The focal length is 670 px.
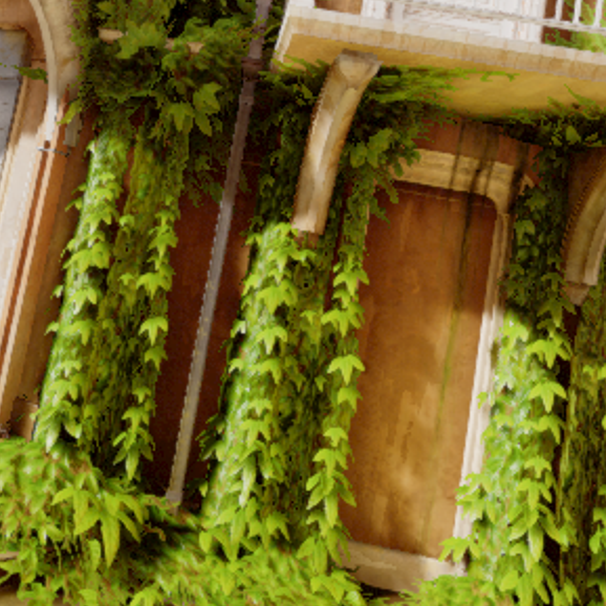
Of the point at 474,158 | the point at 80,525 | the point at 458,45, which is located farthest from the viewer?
the point at 474,158

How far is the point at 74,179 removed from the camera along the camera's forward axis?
5929 mm

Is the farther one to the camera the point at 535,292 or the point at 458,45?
the point at 535,292

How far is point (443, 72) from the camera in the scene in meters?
5.03

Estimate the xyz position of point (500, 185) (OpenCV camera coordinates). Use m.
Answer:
(1.78, -1.15, 6.67)

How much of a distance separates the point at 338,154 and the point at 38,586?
158 inches

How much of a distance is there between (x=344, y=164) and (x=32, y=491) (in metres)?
3.75

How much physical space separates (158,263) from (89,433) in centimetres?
156

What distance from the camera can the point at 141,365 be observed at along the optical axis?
244 inches

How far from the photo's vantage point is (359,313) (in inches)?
250

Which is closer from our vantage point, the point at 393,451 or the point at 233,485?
the point at 233,485

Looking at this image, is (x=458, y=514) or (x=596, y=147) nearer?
(x=596, y=147)

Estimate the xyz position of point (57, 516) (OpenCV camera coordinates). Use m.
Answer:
(-1.90, 1.61, 5.30)

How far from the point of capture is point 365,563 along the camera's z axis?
6859mm

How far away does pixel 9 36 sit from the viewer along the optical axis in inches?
249

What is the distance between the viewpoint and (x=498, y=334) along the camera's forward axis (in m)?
6.67

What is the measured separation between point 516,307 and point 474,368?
0.71 meters

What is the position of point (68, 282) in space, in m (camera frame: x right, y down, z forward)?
(-2.13, -0.18, 5.91)

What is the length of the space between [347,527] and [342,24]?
453 cm

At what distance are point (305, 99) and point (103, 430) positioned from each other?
11.3 ft

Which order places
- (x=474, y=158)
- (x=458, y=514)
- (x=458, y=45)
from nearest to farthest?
(x=458, y=45) < (x=474, y=158) < (x=458, y=514)

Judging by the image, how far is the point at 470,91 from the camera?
549cm

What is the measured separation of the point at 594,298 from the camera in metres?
6.60
